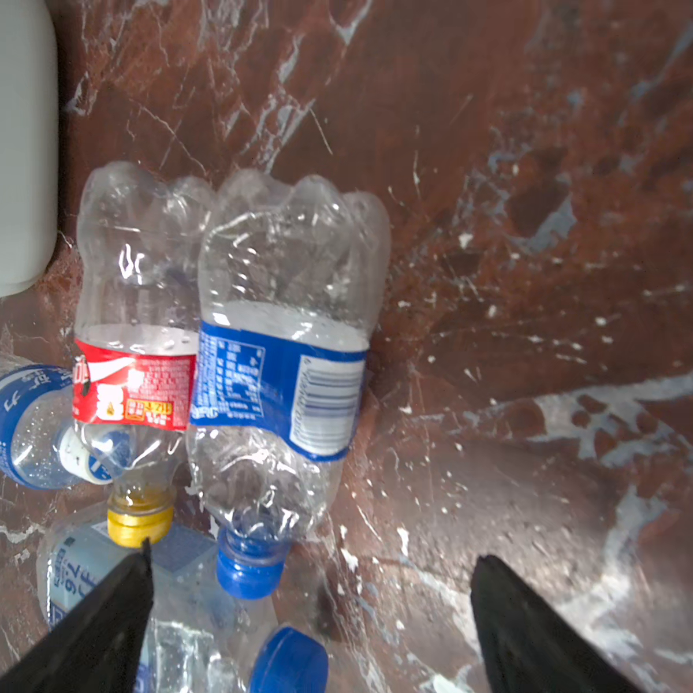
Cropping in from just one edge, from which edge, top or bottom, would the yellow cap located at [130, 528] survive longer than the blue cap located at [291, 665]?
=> bottom
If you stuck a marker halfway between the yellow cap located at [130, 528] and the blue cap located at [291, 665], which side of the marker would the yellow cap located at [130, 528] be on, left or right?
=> left
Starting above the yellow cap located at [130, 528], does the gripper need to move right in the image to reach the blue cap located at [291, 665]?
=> yes
